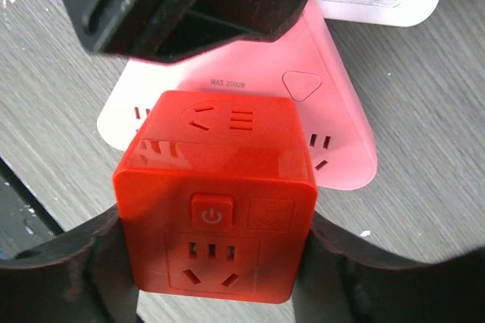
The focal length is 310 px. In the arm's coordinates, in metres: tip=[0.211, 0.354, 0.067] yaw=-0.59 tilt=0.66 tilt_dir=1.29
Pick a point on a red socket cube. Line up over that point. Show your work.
Red socket cube: at (218, 198)
Spot straight below the gripper: (238, 167)
Offset right in the image ≈ 0.014 m, after correcting for the viewing angle (in raw pixels, the point is left of the landing spot)
Offset up in the image ≈ 0.022 m, after correcting for the viewing angle (in raw pixels, the point is below the landing spot)
Image right, in the arm's axes = (cos(yaw), sin(yaw)) = (cos(-0.59), sin(-0.59)) = (0.831, -0.556)
Image up, in the arm's axes = (-sin(yaw), cos(yaw)) = (0.556, 0.831)
Move = offset right × image right + offset up × image up = 0.014 × (0.831, -0.556) + 0.022 × (0.556, 0.831) = (0.024, 0.010) m
Goal = tip + move = (0.211, 0.354) + (0.024, 0.010) = (0.235, 0.364) m
Length of the move = √(0.024² + 0.010²) = 0.026 m
Already lined up (within 0.02 m)? 0.026 ≥ 0.02, so no
